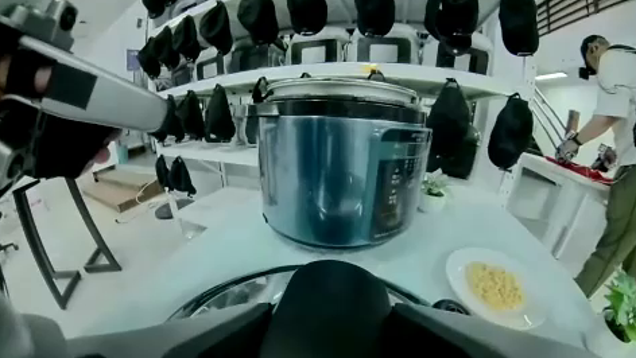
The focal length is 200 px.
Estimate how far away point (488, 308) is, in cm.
18.6
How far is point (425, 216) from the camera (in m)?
0.40
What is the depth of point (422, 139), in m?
0.22
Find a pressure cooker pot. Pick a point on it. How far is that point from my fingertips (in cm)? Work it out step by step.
Where the fingertips would meet: at (318, 301), depth ~ 10.7 cm
Pressure cooker pot: at (342, 148), depth ~ 19.7 cm
Forward = object depth - fingertip depth = 19.7 - 10.7 = 9.0 cm
Right of the fingertips ~ 1.9 cm
Down from the fingertips ~ -10.9 cm
Straight-line distance = sqrt(forward**2 + right**2 + down**2) = sqrt(9.0**2 + 1.9**2 + (-10.9)**2) = 14.3 cm
